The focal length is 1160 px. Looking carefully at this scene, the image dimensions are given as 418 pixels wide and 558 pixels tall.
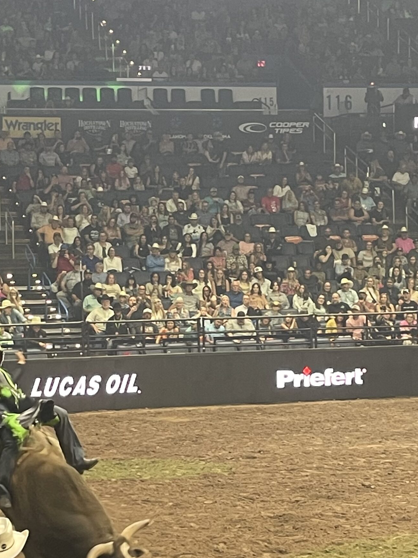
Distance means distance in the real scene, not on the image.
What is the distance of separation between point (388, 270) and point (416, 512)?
1417 centimetres

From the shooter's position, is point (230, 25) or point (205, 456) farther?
point (230, 25)

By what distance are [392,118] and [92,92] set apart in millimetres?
9545

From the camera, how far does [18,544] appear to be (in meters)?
6.66

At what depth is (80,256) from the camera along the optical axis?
26.2m

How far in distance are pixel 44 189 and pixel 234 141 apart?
7432 millimetres

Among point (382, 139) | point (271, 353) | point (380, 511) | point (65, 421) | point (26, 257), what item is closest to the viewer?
point (65, 421)

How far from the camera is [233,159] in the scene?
113ft

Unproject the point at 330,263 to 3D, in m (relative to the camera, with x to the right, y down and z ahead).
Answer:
(2.75, -0.35, 26.70)

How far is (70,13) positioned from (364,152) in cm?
1143

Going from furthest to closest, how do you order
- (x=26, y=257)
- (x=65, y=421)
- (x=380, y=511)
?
(x=26, y=257) > (x=380, y=511) > (x=65, y=421)

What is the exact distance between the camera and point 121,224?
28422 mm

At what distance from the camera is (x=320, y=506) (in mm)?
13822

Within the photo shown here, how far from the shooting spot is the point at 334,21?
4178cm

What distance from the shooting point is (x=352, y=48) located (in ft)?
134

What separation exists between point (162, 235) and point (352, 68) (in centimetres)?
1400

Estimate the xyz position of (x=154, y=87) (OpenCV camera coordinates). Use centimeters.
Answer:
(-170, -593, 3644)

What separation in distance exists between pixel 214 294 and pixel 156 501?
1018 centimetres

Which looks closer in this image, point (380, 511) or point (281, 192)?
point (380, 511)

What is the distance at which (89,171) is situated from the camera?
3164 centimetres

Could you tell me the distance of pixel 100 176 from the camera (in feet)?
103

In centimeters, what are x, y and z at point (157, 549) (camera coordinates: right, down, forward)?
(-53, 280, 1193)

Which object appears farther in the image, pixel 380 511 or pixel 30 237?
pixel 30 237
